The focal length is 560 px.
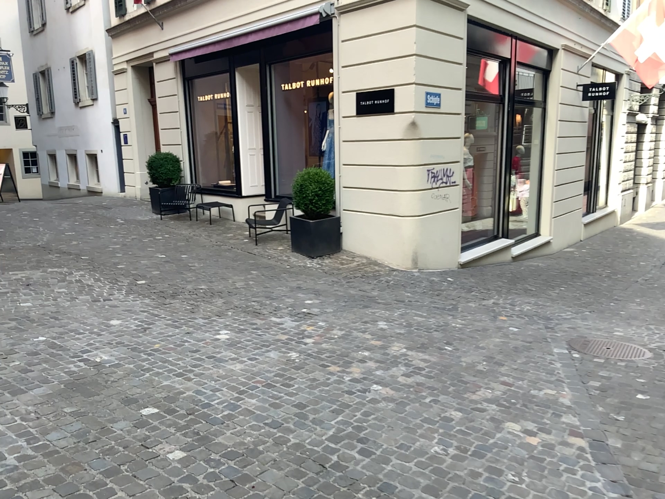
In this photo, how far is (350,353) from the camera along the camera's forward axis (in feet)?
14.9

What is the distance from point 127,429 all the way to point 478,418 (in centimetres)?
207

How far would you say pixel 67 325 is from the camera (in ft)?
15.9

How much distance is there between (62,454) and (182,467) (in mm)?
597

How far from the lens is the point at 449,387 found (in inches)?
156

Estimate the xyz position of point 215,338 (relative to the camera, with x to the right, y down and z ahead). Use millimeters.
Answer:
(-953, 754, 4758)

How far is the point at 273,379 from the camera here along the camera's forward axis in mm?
3879

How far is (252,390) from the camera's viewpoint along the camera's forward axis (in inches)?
145

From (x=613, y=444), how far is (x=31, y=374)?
12.0 feet

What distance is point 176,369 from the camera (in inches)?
157

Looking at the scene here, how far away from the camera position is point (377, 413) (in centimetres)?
343

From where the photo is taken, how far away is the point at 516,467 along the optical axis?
2.87 meters

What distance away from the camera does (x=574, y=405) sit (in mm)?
3752

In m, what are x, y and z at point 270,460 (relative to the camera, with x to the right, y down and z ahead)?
(-0.29, 1.06, 2.79)

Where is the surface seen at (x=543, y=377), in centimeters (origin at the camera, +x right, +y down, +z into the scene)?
(168, 99, 432)
